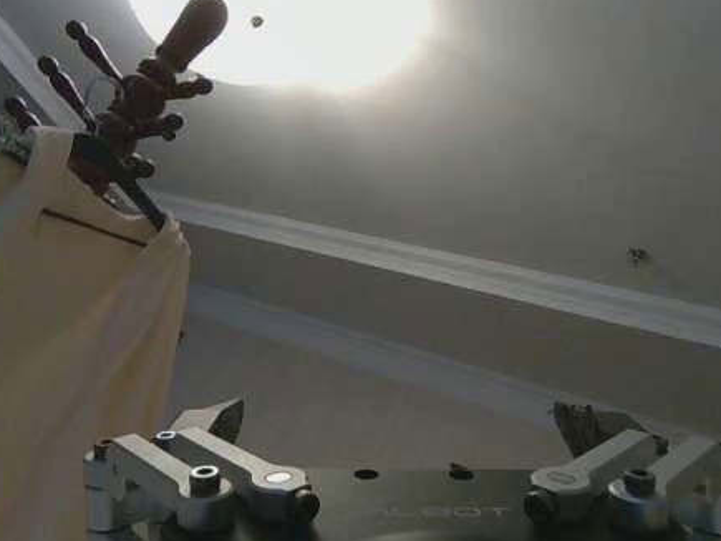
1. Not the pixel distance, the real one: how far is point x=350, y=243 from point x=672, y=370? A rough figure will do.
6 feet
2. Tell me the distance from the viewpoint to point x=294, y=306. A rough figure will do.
15 feet
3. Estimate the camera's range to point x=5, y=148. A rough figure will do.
3 feet
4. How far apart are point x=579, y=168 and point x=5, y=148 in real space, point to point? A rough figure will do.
7 feet
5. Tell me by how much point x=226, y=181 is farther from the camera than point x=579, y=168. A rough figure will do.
4 feet
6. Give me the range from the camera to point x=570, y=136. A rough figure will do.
8 feet
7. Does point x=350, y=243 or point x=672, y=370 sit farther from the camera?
point x=350, y=243
